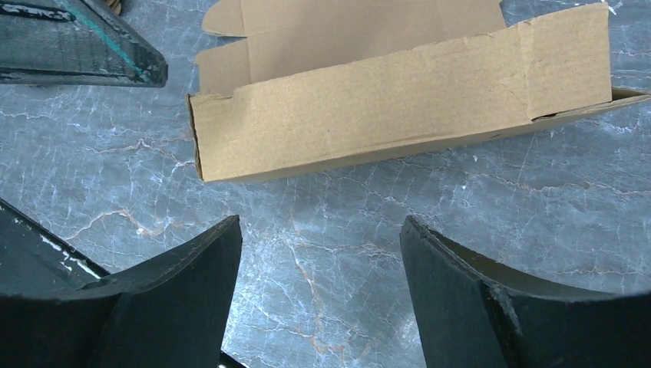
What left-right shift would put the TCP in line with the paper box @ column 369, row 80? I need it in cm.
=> Right 2.6 cm
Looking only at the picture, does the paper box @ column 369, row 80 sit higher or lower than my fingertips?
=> Higher
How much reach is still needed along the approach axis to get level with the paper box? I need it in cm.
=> Approx. 7.1 cm
